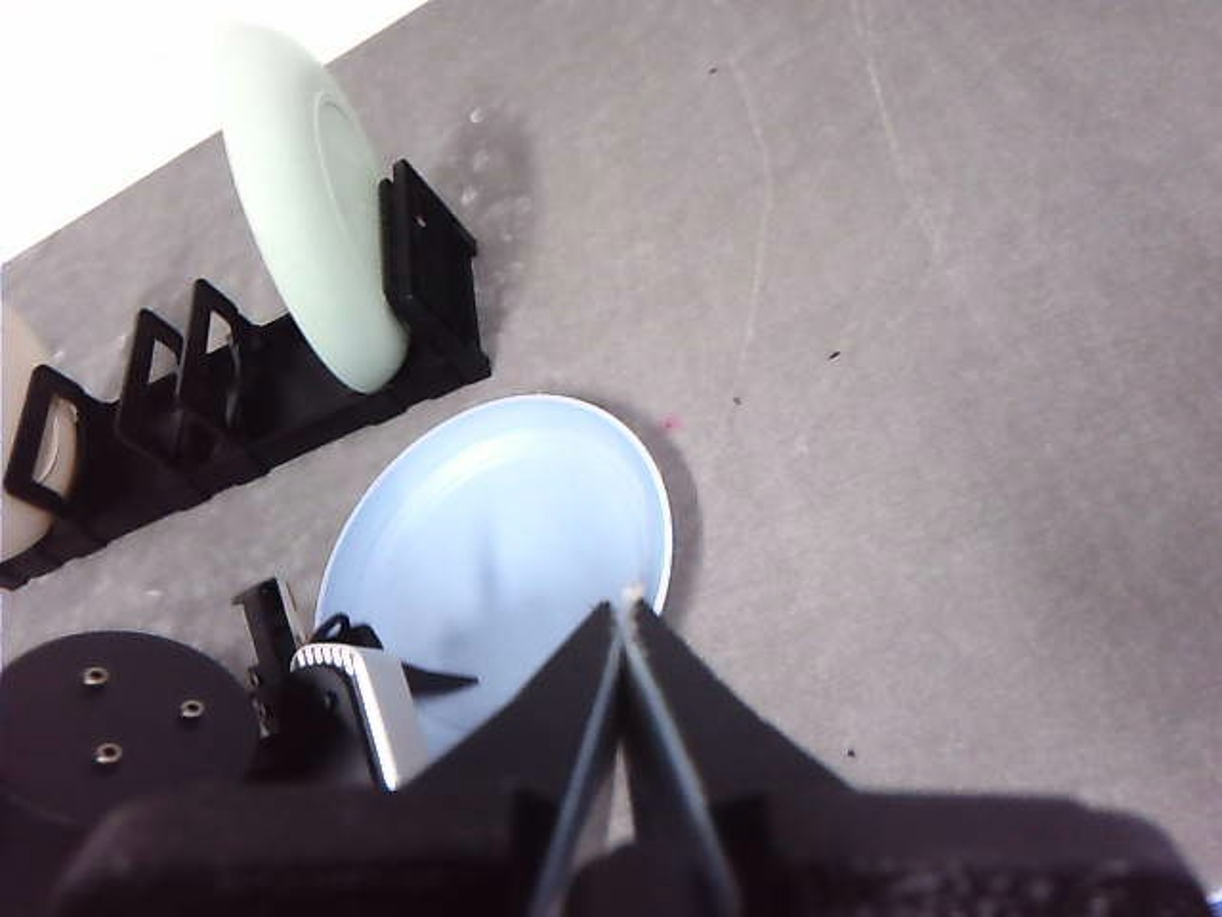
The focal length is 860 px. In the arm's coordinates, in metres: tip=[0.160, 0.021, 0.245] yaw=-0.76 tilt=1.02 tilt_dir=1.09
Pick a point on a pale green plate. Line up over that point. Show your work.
Pale green plate: pixel (306, 201)
Going straight down, the gripper lands at: (875, 862)
Gap right in the picture ≈ -0.190 m
Gap up in the picture ≈ 0.261 m
Picture right, in the arm's axes = (cos(yaw), sin(yaw)) = (cos(-0.76), sin(-0.76)) = (0.725, -0.689)
Picture up, in the arm's axes = (-sin(yaw), cos(yaw)) = (0.689, 0.725)
Move = gap right · picture right + gap up · picture up = -0.190 · (0.725, -0.689) + 0.261 · (0.689, 0.725) = (0.042, 0.320) m
New position = tip + move = (0.160, 0.021) + (0.042, 0.320) = (0.202, 0.341) m
Distance to move = √(0.042² + 0.320²) = 0.323 m
Lined up before the move (within 0.02 m)? 0.323 ≥ 0.02, so no
